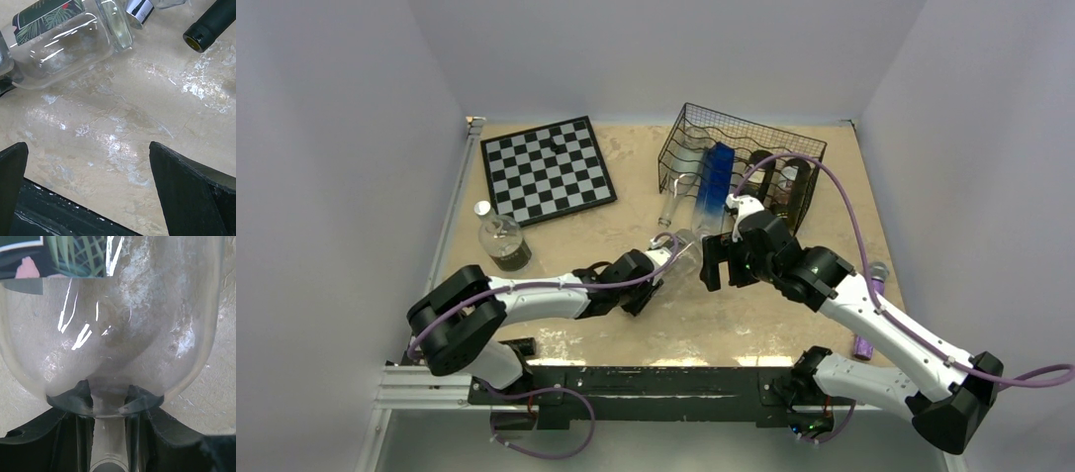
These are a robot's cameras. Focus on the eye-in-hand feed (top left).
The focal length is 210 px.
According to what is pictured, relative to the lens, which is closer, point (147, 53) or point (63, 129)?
point (147, 53)

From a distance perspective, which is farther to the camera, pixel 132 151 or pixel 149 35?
pixel 132 151

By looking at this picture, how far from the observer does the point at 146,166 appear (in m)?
0.316

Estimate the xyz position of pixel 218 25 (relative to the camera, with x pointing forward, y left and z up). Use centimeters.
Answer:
(23.0, -10.0, 9.3)

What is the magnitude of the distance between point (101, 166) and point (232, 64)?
0.222 m

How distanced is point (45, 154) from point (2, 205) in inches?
9.20

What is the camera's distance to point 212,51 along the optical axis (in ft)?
0.947

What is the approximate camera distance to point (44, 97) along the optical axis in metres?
0.317

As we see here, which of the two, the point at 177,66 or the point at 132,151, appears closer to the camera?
the point at 177,66

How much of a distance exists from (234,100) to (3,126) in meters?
0.340

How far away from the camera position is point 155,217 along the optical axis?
32.5 centimetres

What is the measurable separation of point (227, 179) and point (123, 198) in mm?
259

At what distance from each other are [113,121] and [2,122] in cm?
18.3

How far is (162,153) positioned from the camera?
0.130 meters

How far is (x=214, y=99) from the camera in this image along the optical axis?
296mm

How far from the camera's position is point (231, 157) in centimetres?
30.4

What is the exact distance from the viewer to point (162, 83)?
0.981 ft

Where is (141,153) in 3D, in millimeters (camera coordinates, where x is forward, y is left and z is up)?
(314, -33, -51)

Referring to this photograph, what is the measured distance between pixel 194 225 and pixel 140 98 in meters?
0.223

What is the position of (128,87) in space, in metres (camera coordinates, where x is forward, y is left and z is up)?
(0.304, -0.013, 0.042)

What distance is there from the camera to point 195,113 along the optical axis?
300 mm
